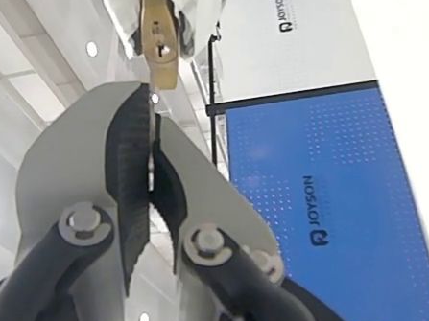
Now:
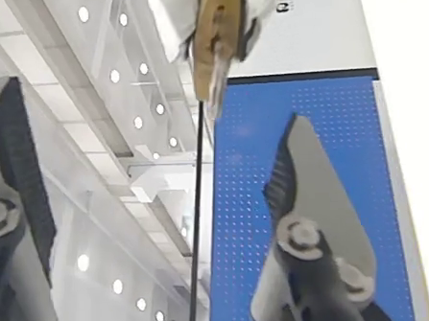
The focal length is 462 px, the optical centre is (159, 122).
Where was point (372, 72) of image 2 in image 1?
[375, 84]
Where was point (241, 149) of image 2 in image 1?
[259, 170]
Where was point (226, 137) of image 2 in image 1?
[242, 159]
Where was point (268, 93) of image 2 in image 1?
[281, 112]
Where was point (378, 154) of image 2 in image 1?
[395, 165]
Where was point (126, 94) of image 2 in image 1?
hidden
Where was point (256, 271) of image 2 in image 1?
hidden
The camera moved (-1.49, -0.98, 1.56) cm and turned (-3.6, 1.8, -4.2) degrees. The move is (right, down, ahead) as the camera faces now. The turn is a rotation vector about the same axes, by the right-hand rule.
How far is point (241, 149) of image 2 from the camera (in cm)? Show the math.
In image 1: (259, 170)
Lens distortion: small
With the camera's turn undone = (259, 170) rotated by (3.6, -1.8, 4.2) degrees = (241, 147)
Parallax in y = 147 - 149 = -2 px, too small to triangulate
Estimated depth ≈ 250.1 cm
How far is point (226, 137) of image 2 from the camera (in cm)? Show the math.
In image 1: (242, 159)
Lens distortion: small
With the camera's turn undone = (242, 159) rotated by (3.6, -1.8, 4.2) degrees = (225, 135)
Parallax in y = 135 - 137 = -2 px, too small to triangulate
Estimated depth ≈ 255.4 cm
